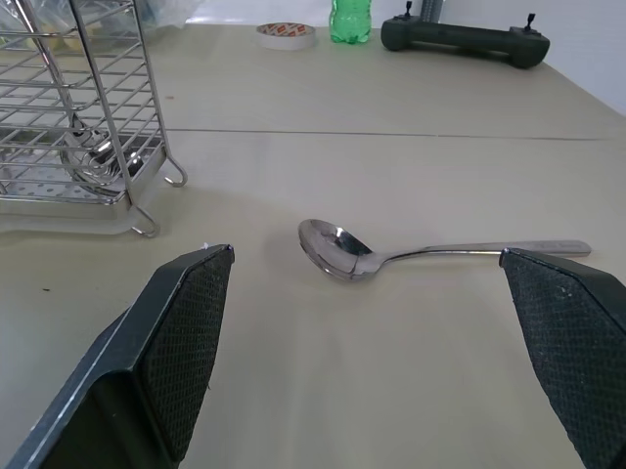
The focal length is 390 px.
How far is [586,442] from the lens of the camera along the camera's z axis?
68 millimetres

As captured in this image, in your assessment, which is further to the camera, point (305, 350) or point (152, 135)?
point (152, 135)

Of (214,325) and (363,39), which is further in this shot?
(363,39)

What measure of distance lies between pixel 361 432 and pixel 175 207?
180 millimetres

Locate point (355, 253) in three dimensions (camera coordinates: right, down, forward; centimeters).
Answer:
(2.7, 1.1, 22.0)

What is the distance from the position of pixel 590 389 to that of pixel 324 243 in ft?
0.534

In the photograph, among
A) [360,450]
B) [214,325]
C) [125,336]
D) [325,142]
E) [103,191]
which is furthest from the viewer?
[325,142]

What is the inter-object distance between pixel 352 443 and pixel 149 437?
10.1cm

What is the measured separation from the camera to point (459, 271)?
213 millimetres

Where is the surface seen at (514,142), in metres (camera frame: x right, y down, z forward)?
(0.193, -0.086, 0.357)

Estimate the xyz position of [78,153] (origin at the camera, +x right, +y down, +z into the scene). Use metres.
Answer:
(-0.136, -0.048, 0.227)

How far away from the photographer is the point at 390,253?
220 mm

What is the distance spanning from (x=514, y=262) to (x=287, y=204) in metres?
0.179

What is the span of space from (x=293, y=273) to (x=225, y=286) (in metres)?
0.115

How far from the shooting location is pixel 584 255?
231mm

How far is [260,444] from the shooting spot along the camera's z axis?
0.456ft

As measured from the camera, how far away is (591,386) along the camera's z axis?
0.067 m

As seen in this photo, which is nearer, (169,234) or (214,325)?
(214,325)

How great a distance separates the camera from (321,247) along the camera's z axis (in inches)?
8.72

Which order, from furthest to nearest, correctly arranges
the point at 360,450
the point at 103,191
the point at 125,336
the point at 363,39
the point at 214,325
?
the point at 363,39 → the point at 103,191 → the point at 360,450 → the point at 214,325 → the point at 125,336

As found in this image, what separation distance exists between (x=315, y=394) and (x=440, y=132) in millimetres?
292

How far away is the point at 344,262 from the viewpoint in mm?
215

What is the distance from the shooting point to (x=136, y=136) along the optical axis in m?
0.237
